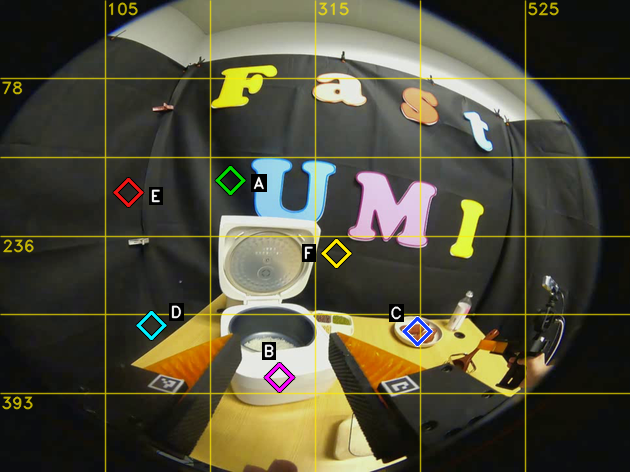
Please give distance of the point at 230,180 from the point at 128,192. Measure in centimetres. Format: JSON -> {"answer_cm": 45}
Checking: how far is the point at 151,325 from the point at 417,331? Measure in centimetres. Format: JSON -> {"answer_cm": 121}
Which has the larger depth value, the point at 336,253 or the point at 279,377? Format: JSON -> {"answer": "point at 336,253"}
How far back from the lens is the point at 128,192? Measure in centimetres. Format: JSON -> {"answer_cm": 59}
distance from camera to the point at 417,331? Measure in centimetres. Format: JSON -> {"answer_cm": 64}
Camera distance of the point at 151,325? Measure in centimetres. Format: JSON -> {"answer_cm": 72}
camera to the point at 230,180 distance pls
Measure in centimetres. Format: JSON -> {"answer_cm": 75}
